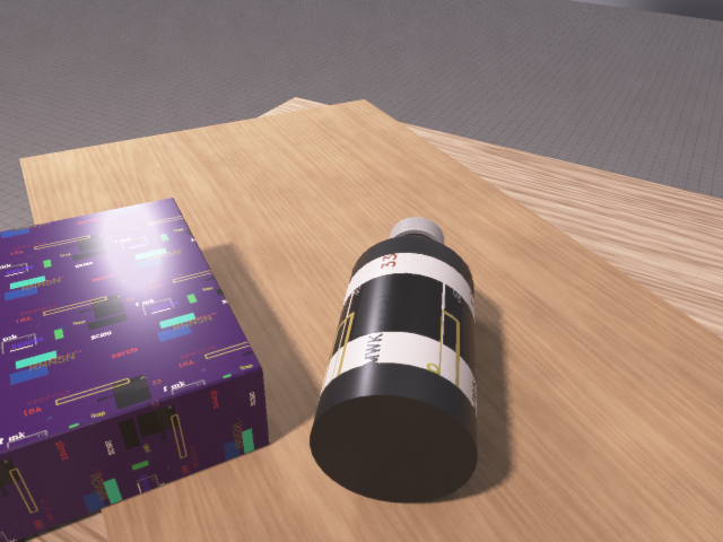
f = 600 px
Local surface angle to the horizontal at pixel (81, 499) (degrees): 90
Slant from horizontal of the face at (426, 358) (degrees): 17
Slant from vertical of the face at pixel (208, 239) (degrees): 90
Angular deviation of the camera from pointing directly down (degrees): 54
